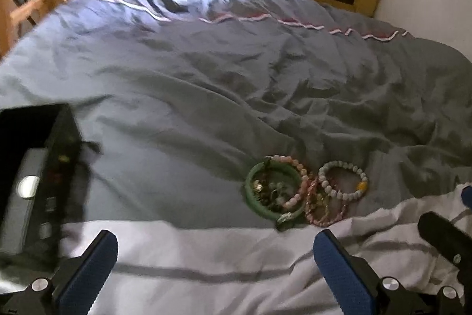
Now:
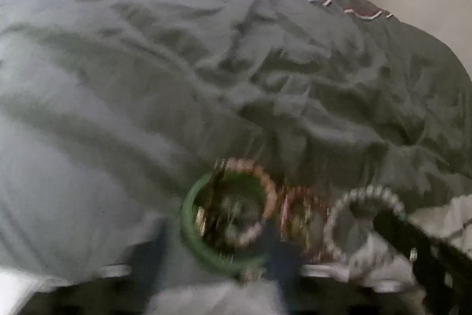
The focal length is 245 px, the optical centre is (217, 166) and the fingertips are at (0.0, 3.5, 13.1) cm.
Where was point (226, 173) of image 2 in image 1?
[271, 165]
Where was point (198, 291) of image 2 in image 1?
[253, 231]
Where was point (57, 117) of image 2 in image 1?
[157, 131]
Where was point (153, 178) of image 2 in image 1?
[224, 168]
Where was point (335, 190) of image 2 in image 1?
[349, 177]
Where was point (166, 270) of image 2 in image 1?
[235, 220]
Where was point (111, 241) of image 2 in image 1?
[200, 204]
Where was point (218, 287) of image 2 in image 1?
[265, 230]
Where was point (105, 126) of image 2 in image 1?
[190, 137]
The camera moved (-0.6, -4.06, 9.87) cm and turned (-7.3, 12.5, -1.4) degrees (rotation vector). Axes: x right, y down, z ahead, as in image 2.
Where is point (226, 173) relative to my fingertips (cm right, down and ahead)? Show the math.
Same point in image 1: (271, 165)
Lens distortion: small
Corrected for the turn = (271, 165) rotated by (7.3, -12.5, 1.4) degrees = (217, 135)
Parallax in y = 135 - 173 = -38 px
Pixels from centre = 135 - 166 = -31 px
Depth = (focal length × move down - pixels from centre × move ahead) / parallax = (245 × (-4.06) - (-31) × 9.87) / (-38) = (-994.7 - (-305.97)) / (-38) = -688.73 / (-38) = 18.1 cm
Right of the camera = (x - centre x) × depth / focal length = (226 - 217) × 18.1 / 245 = 0.7 cm
Down from the camera = (y - centre y) × depth / focal length = (173 - 166) × 18.1 / 245 = 0.5 cm
From the fingertips = (right, down, depth) - fingertips = (0.7, 0.5, 18.1) - (0.0, 3.5, 13.1) = (0.7, -3.0, 5.0) cm
Would the fingertips close on that exact spot? no
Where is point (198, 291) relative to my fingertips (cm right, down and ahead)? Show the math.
Same point in image 1: (253, 231)
Lens distortion: too large to triangulate
Depth by eye ≈ 13.0 cm
Right of the camera ≈ -1.1 cm
Down from the camera ≈ 7.3 cm
From the fingertips = (right, down, depth) - fingertips = (-1.1, 7.3, 13.0) - (0.0, 3.5, 13.1) = (-1.1, 3.8, -0.1) cm
Would the fingertips close on that exact spot? no
